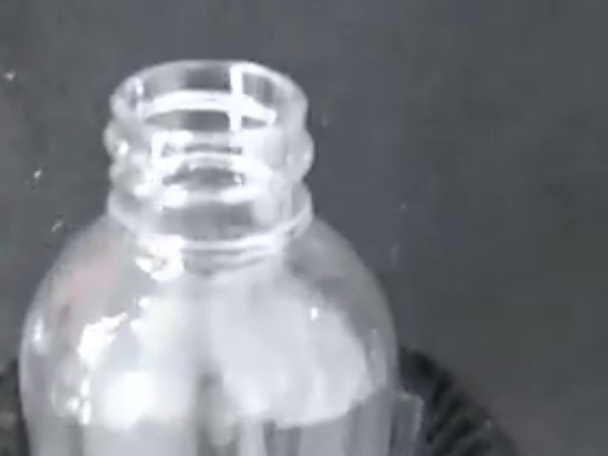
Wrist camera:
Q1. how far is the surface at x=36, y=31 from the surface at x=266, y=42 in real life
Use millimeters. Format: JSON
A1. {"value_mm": 44}

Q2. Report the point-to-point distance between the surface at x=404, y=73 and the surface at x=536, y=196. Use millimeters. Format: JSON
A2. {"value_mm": 37}

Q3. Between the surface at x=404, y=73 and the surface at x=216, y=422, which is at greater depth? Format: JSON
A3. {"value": "surface at x=404, y=73"}

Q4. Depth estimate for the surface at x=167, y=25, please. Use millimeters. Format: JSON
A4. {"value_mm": 188}

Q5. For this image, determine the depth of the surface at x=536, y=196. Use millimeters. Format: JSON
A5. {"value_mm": 203}

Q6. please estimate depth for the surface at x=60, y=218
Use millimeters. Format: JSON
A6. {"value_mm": 205}

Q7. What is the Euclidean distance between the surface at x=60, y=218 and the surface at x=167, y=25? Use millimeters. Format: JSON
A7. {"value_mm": 47}

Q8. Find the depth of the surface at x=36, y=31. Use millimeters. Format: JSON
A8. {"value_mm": 188}

